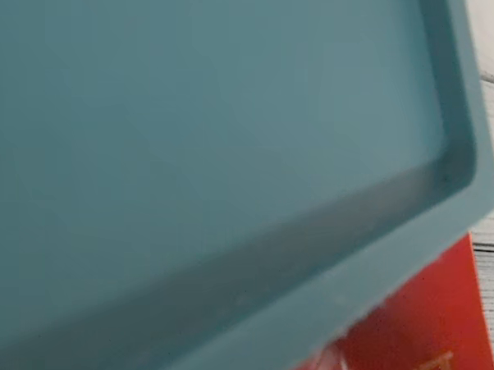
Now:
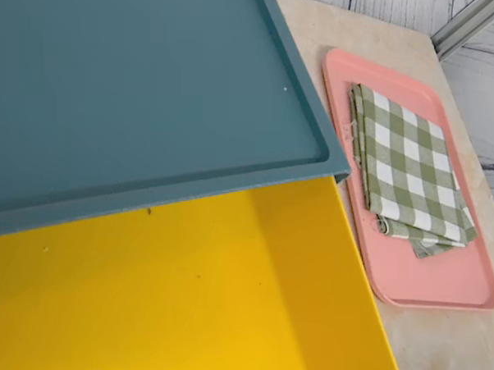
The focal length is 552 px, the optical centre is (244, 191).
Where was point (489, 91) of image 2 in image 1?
out of view
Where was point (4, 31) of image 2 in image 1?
out of view
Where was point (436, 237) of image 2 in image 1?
hidden
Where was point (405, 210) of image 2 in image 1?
hidden
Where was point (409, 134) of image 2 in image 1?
hidden
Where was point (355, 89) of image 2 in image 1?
out of view
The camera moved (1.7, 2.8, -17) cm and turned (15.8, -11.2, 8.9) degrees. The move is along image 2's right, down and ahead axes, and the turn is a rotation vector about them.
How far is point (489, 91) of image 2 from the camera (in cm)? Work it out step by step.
Match in image 1: out of view, so can't triangulate
Depth ≈ 83.8 cm
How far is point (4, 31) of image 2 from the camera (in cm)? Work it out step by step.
Match in image 1: out of view, so can't triangulate
Depth ≈ 18.1 cm
